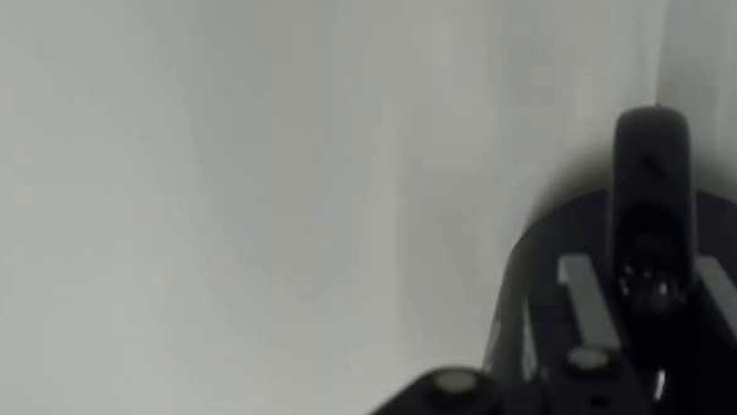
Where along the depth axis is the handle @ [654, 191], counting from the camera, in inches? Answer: I'd say 6.3 inches.
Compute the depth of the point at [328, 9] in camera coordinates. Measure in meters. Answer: 0.257 meters or so.
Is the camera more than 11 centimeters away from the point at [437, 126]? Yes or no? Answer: Yes
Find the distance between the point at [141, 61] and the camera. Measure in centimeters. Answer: That's 28.3 centimeters.
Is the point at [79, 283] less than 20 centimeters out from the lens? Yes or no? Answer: No
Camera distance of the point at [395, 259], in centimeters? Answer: About 28.4 centimeters from the camera.
